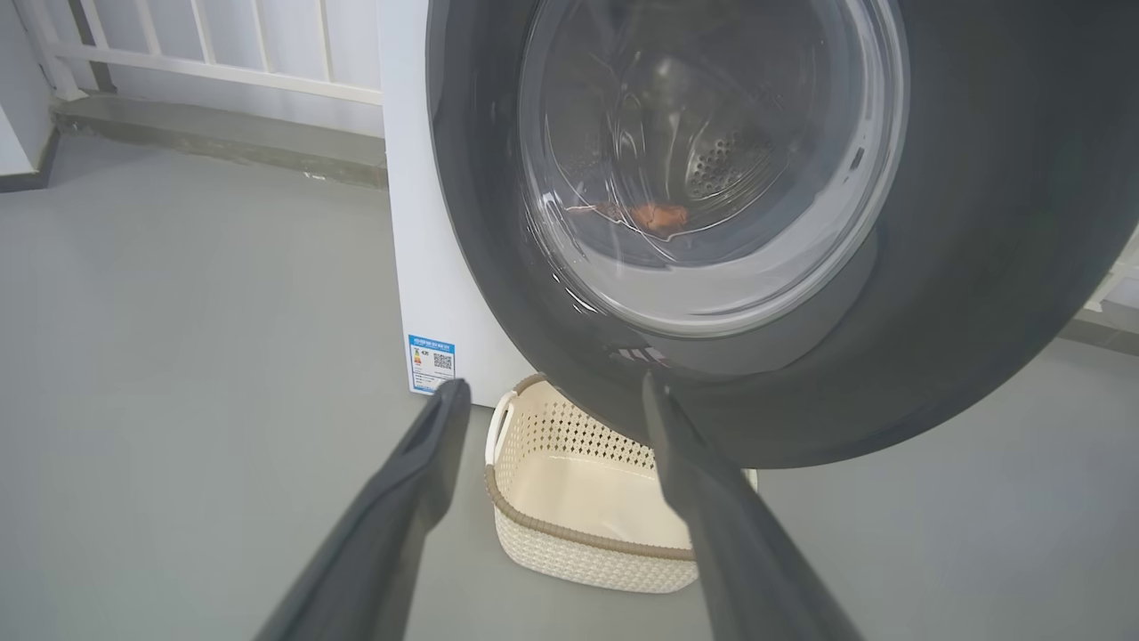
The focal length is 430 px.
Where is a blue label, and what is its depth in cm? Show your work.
Pixel: (432, 361)
Edges: (409, 364), (455, 364)
Apparent span = 455 - 409 = 46 px
Physical span ≈ 6.6 cm
Depth = focal length × physical span / apparent span = 430 × 6.6 / 46 = 61.7 cm
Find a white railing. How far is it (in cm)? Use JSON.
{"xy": [226, 73], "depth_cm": 113.6}
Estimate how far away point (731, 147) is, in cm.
43.4
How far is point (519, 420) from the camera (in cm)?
54.3
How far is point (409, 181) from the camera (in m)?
0.459
